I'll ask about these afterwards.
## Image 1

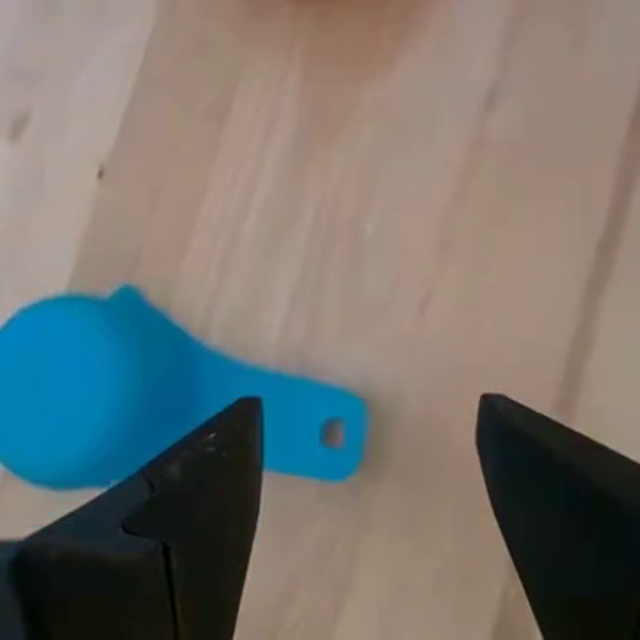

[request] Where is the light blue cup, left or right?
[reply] Left.
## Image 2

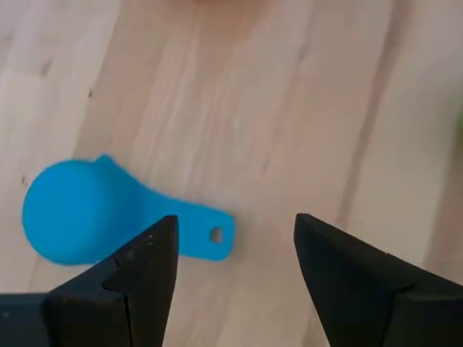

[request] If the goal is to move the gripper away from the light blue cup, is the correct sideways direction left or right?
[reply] Right.
